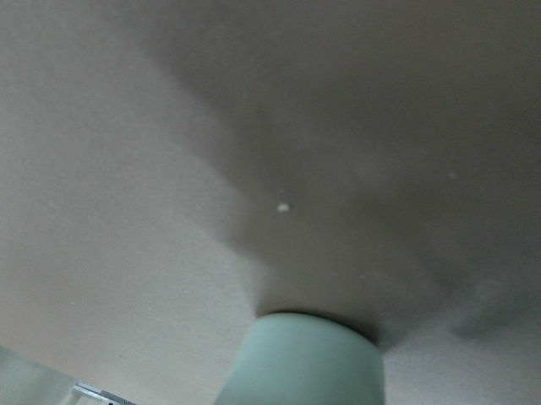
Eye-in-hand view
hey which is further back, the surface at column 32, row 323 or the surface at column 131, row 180 My answer is the surface at column 32, row 323.
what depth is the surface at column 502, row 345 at The camera is 12.5 cm from the surface at column 502, row 345.
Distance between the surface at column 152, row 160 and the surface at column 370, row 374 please Roughly 10.2 cm in a straight line.
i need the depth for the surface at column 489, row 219 About 8.3 cm from the camera.
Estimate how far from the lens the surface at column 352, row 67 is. The camera is 6.4 cm from the surface at column 352, row 67.
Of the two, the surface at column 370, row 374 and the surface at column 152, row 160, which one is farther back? The surface at column 370, row 374 is the farther one.
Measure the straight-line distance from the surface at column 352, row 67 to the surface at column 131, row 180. That's roughly 7.3 cm.
